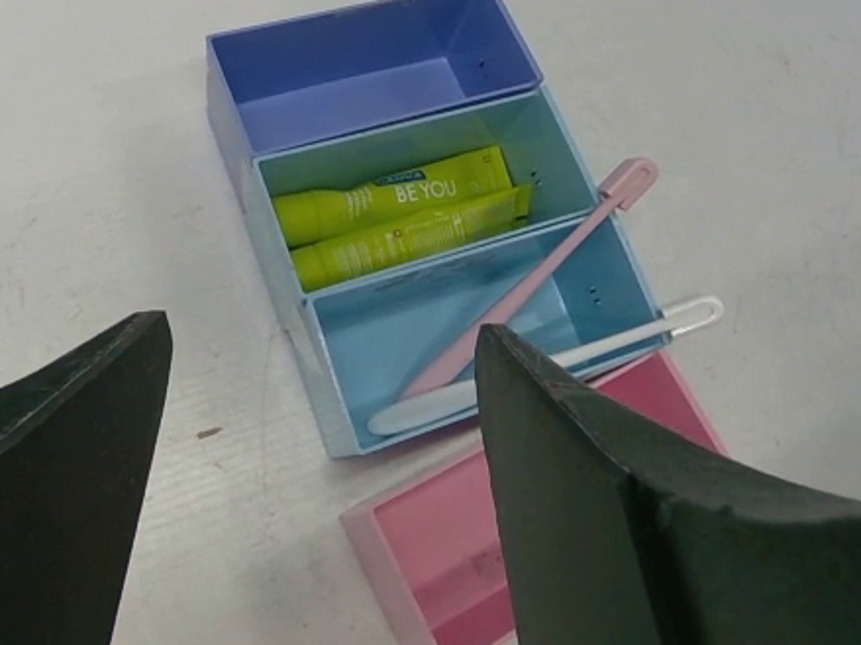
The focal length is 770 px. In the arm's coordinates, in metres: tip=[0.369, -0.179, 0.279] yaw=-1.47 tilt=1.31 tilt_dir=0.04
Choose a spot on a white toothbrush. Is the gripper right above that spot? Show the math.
White toothbrush: pixel (585, 349)
Going straight down, the gripper lands at: (237, 488)
Error right in the image ≈ 0.160 m
Error up in the image ≈ 0.062 m
Image right, in the arm's axes = (cos(yaw), sin(yaw)) = (cos(-1.47), sin(-1.47)) = (0.101, -0.995)
Image up, in the arm's axes = (-sin(yaw), cos(yaw)) = (0.995, 0.101)
Move = error right × image right + error up × image up = 0.160 × (0.101, -0.995) + 0.062 × (0.995, 0.101) = (0.078, -0.153) m
Target = tip + move = (0.369, -0.179) + (0.078, -0.153) = (0.447, -0.332) m
Distance to move = √(0.078² + (-0.153)²) = 0.172 m
Lined up (within 0.02 m)? 0.172 ≥ 0.02, so no
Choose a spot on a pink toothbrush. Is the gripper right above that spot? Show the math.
Pink toothbrush: pixel (542, 271)
Going straight down, the gripper lands at: (237, 488)
Error right in the image ≈ 0.142 m
Error up in the image ≈ 0.102 m
Image right, in the arm's axes = (cos(yaw), sin(yaw)) = (cos(-1.47), sin(-1.47)) = (0.101, -0.995)
Image up, in the arm's axes = (-sin(yaw), cos(yaw)) = (0.995, 0.101)
Move = error right × image right + error up × image up = 0.142 × (0.101, -0.995) + 0.102 × (0.995, 0.101) = (0.116, -0.131) m
Target = tip + move = (0.369, -0.179) + (0.116, -0.131) = (0.485, -0.310) m
Distance to move = √(0.116² + (-0.131)²) = 0.175 m
Lined up (within 0.02 m)? 0.175 ≥ 0.02, so no
